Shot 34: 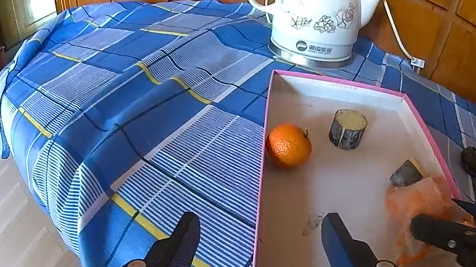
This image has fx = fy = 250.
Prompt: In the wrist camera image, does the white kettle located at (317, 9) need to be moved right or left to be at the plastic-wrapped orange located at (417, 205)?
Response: right

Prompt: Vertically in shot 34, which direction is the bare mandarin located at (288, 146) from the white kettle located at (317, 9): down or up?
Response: down

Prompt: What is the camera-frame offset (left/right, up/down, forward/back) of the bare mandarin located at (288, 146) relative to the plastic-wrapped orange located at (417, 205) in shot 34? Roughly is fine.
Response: left 4 inches, up 2 inches and forward 2 inches

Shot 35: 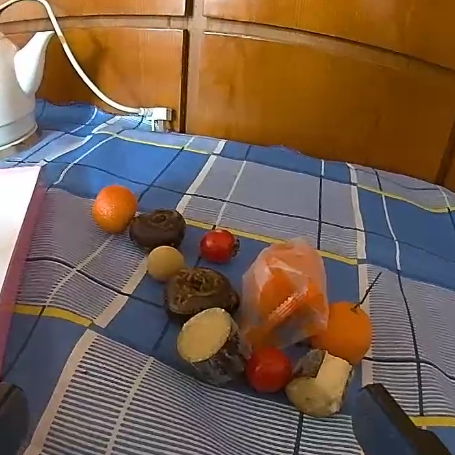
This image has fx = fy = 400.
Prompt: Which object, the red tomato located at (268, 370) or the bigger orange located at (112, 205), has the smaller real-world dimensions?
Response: the red tomato

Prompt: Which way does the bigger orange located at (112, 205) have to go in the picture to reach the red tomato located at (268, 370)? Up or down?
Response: down

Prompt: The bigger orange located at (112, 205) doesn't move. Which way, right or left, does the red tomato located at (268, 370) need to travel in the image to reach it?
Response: left

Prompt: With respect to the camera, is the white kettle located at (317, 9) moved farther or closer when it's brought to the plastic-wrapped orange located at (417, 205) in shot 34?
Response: closer

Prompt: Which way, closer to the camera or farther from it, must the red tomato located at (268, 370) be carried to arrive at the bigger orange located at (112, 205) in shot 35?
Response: farther

